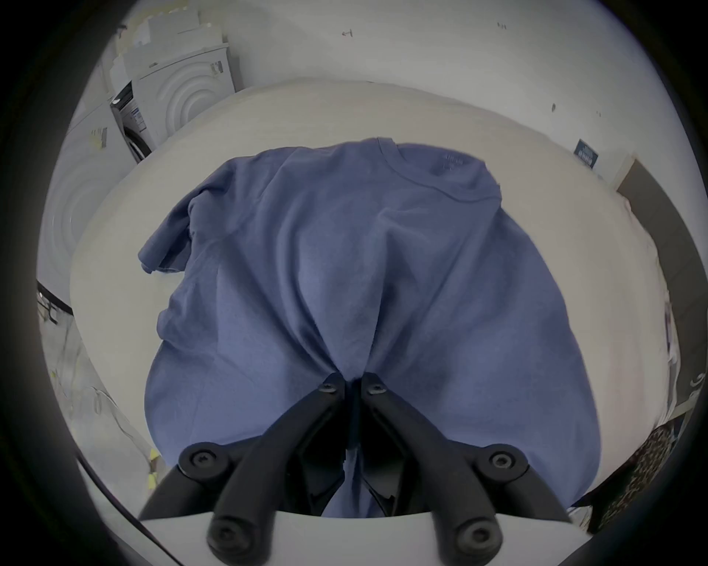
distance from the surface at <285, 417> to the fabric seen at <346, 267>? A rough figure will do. approximately 10 centimeters
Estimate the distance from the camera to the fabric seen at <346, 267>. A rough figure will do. approximately 14 centimeters
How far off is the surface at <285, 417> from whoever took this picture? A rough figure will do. approximately 7 centimeters
